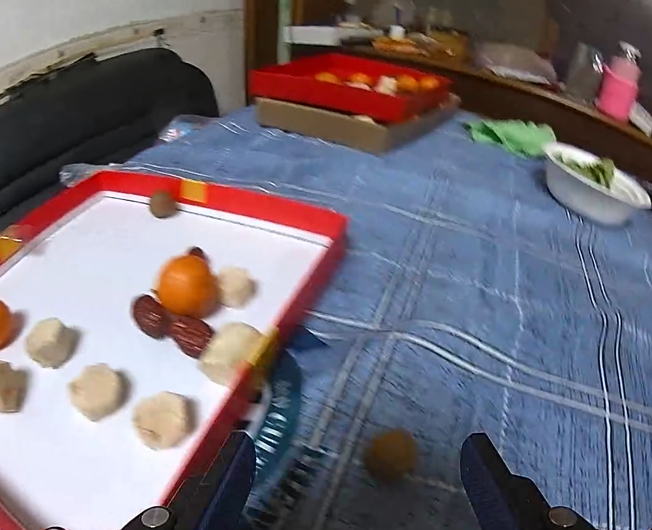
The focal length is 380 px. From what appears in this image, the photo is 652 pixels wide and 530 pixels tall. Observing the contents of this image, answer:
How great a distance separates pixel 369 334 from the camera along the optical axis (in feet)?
0.686

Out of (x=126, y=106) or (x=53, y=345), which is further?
(x=126, y=106)

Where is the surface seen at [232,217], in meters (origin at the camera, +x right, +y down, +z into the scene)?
(-0.075, -0.039, 0.301)

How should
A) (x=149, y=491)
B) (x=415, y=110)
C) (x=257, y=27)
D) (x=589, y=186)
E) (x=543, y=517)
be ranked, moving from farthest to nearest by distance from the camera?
(x=257, y=27) > (x=415, y=110) > (x=589, y=186) > (x=149, y=491) > (x=543, y=517)

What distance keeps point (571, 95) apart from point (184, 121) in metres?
0.985

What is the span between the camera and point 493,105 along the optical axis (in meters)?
0.779

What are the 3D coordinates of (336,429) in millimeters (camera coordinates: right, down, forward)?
(4, 74, 163)

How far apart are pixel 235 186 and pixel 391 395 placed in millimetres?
264

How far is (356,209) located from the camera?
33.0 cm

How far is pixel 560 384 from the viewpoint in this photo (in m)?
0.187

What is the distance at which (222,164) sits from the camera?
40.5 centimetres

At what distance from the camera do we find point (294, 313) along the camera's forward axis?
8.02 inches

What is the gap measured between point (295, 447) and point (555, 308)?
0.203 m

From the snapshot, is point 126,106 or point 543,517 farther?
point 126,106

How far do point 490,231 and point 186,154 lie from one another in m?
0.348

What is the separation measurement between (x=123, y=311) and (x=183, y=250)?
0.069 metres

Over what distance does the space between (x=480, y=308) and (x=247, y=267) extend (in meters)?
0.156

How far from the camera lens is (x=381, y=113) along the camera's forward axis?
1.488ft

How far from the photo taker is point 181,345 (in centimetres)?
18.7

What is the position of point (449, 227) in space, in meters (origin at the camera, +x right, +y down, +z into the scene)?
(0.105, -0.034, 0.317)

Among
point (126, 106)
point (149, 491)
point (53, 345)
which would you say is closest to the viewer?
point (149, 491)

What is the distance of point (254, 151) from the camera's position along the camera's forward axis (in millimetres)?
441

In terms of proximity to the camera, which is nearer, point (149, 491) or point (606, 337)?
point (149, 491)
